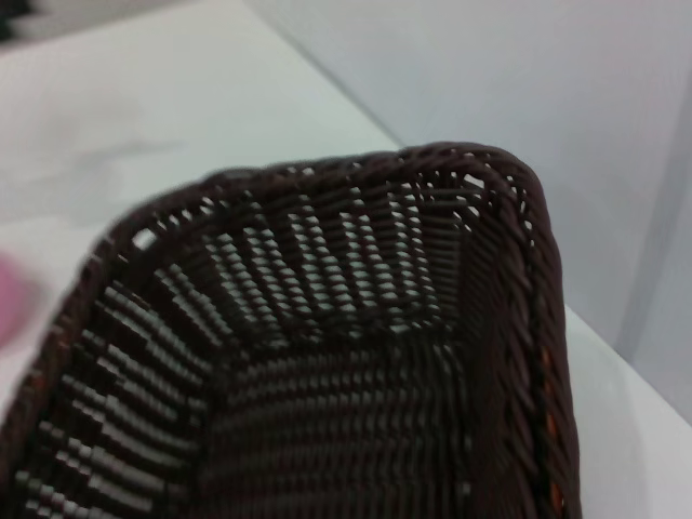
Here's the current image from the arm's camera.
How far from the basket at (325, 358) is the spot at (362, 463), in inches? Roughly is fine. The distance is about 3 inches.
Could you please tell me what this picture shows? The picture shows a dark brown woven basket on a white surface, seen from above at close range.
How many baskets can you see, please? There is one basket in view.
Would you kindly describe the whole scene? A dark brown woven basket with a braided rim takes up much of the view, resting on a white surface, and it looks empty as far as can be seen. Behind it on the right is a plain, pale grey upright surface that looks like a wall. A blurry pink object is partly visible at the left edge, and a blurry dark shape is in the top left corner.
